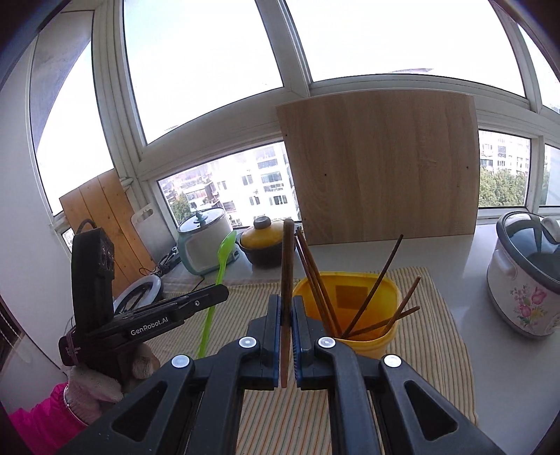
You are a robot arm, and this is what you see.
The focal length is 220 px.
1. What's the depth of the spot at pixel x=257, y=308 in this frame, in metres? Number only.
0.471
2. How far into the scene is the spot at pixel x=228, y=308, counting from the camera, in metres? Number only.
0.492
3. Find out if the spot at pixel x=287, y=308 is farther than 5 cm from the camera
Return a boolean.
true
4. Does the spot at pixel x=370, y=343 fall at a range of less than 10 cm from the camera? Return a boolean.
false
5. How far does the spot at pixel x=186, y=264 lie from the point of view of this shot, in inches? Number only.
23.6
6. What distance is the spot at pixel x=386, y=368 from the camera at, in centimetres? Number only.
6.1
